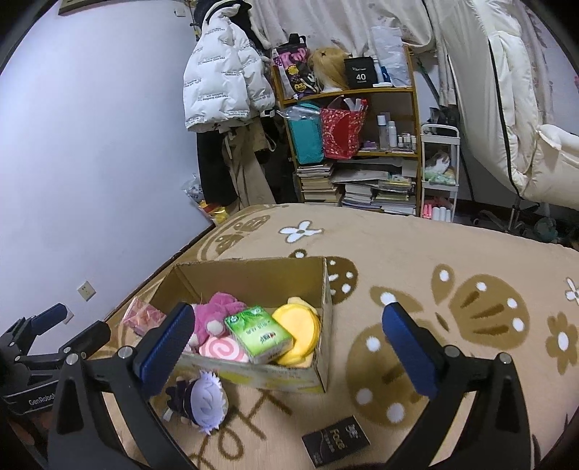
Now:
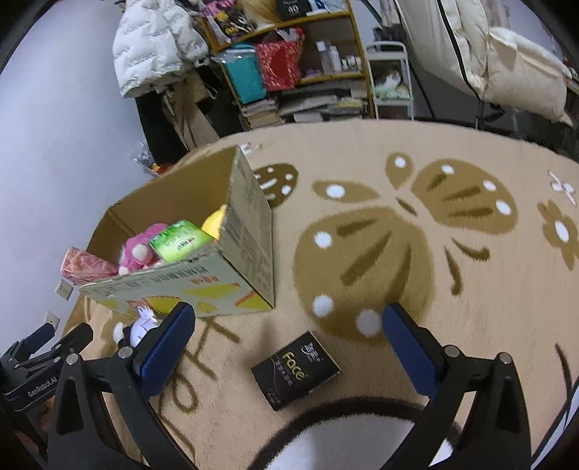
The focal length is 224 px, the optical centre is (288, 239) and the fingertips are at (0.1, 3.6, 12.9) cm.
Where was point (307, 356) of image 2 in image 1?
[349, 433]
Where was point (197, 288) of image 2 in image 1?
[277, 378]
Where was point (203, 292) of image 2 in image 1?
[278, 380]
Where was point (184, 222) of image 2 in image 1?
[260, 309]
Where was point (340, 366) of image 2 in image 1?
[371, 441]
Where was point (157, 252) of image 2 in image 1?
[236, 334]
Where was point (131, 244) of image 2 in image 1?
[202, 314]
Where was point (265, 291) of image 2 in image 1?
[325, 382]
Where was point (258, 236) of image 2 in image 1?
[327, 340]
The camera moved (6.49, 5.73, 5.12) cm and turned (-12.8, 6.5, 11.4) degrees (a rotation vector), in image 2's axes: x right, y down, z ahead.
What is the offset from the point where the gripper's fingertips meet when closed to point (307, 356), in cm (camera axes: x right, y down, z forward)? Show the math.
Match in image 1: (349, 433)
Lens distortion: too large to triangulate
Depth ~ 16.4 cm
Right of the camera ~ 1.5 cm
Down from the camera ~ 9.5 cm
Offset = (right, down, depth) - fingertips = (1.5, 9.5, 16.4) - (0.1, 3.6, 12.9) = (1.4, 5.9, 3.5) cm
Between the fingers? no
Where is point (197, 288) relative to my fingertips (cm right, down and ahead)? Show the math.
Match in image 1: (277, 378)
Lens distortion: too large to triangulate
Depth ~ 17.3 cm
Right of the camera ~ -7.6 cm
Down from the camera ~ 4.1 cm
Offset = (right, down, depth) - fingertips = (-7.6, 4.1, 17.3) - (0.1, 3.6, 12.9) = (-7.7, 0.5, 4.4) cm
Between the fingers? no
